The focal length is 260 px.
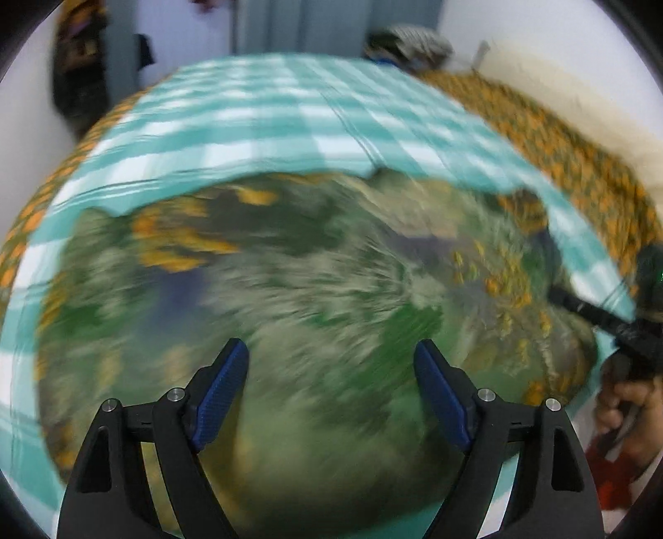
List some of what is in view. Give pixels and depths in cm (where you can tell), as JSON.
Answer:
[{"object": "large green garment", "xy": [314, 265]}, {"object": "teal plaid bed cover", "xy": [269, 124], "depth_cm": 39.6}]

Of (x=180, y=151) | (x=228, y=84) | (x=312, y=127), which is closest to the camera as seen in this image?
(x=180, y=151)

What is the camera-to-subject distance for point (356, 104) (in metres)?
0.530

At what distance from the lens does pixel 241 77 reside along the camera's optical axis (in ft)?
2.145

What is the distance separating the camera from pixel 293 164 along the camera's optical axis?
0.319 meters

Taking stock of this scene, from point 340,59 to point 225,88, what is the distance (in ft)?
3.008

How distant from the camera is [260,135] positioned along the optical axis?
14.38 inches

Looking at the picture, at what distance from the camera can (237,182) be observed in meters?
0.243

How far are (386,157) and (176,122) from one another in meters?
0.431

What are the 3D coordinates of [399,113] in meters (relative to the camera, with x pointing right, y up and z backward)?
(0.177, 0.408, -0.536)

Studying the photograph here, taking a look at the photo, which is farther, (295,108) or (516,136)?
(516,136)

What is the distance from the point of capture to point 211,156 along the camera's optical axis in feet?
1.035

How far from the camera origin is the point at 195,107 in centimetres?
45.0

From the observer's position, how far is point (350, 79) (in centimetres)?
73.7

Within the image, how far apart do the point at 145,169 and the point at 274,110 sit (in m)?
0.292

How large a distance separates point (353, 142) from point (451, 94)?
0.998 meters

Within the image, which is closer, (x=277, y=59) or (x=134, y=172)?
(x=134, y=172)

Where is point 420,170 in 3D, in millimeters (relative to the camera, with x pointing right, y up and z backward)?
(143, 165, -360)
